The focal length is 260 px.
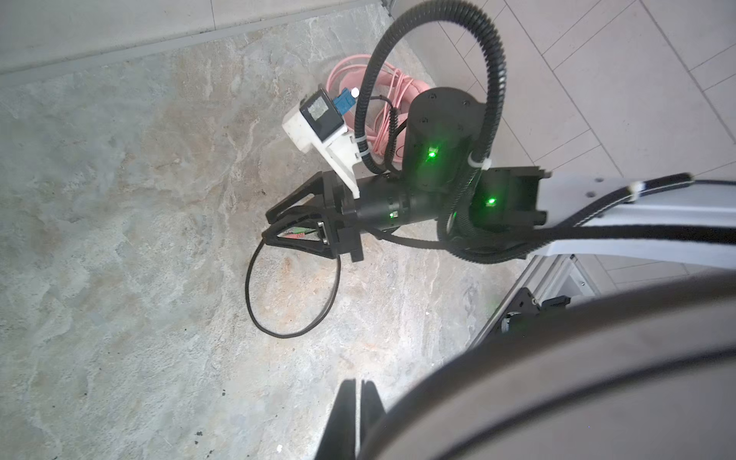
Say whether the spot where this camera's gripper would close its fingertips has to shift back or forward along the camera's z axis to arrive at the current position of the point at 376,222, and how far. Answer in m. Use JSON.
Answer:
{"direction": "forward", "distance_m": 0.176}

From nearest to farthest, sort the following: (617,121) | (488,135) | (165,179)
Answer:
(488,135)
(165,179)
(617,121)

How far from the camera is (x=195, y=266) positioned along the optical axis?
36.5 cm

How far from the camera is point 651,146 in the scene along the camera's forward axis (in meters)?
0.484

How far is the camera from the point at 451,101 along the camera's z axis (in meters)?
0.205

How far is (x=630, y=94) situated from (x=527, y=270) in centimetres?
35.4

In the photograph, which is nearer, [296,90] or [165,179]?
[165,179]

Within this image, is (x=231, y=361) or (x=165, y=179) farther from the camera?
(x=165, y=179)

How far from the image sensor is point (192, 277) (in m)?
0.361

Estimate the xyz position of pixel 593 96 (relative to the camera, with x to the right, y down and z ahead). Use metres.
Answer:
(0.469, -0.274, 0.507)

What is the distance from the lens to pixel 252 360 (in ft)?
1.189

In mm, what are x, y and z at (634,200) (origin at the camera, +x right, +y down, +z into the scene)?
(218, -32, 201)

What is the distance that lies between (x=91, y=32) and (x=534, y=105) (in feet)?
2.694

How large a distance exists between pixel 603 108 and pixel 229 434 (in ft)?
2.711

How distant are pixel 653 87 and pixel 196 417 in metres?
0.863

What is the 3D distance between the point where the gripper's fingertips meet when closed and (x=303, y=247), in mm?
198

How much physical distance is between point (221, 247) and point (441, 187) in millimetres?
320

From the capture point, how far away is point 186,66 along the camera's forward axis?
0.431 metres

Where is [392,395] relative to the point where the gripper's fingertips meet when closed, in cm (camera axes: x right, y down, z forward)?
(6.1, 17.9, 32.6)

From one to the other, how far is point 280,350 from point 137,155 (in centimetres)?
33.6

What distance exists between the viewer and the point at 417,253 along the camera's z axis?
50.6 centimetres

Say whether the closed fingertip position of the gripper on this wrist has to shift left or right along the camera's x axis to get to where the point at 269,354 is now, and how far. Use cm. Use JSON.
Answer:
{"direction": "left", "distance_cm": 12.3}

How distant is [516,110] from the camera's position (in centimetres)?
61.4

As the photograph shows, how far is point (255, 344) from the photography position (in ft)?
1.210

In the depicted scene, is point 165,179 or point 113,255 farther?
point 165,179

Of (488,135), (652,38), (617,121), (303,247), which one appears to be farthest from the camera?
(617,121)

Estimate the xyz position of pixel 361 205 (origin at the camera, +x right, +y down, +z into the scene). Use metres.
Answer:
(0.006, -0.037, 0.260)
